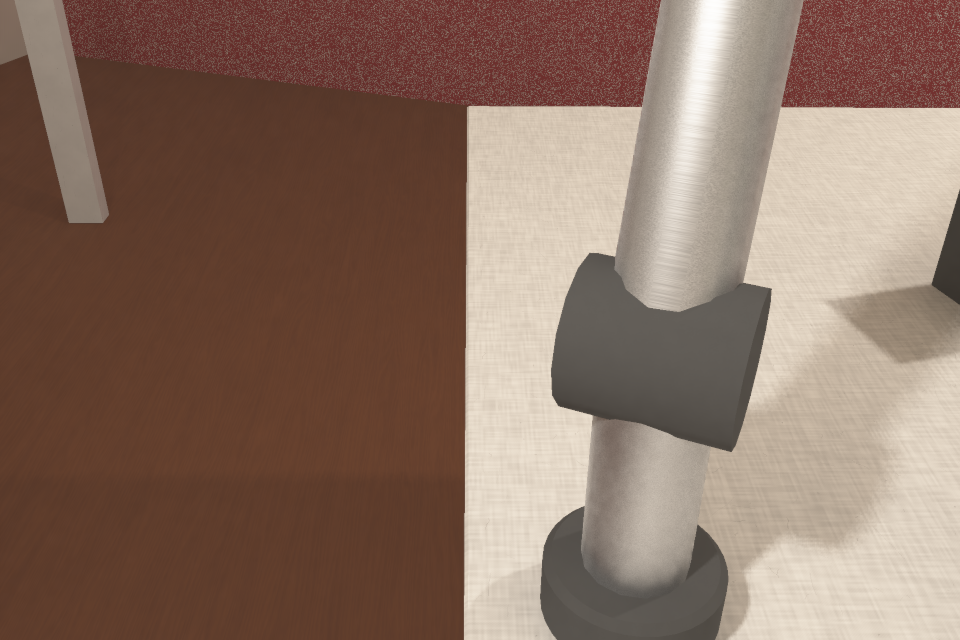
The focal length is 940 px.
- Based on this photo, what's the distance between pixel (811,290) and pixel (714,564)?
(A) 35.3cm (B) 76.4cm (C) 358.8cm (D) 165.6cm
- A
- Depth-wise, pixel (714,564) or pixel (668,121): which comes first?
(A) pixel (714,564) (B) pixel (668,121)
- B
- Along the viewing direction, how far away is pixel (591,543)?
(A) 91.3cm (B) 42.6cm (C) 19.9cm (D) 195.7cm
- B
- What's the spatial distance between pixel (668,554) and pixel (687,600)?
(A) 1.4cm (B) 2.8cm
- B
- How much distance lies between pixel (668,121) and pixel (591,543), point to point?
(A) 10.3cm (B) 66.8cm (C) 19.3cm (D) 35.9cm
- C
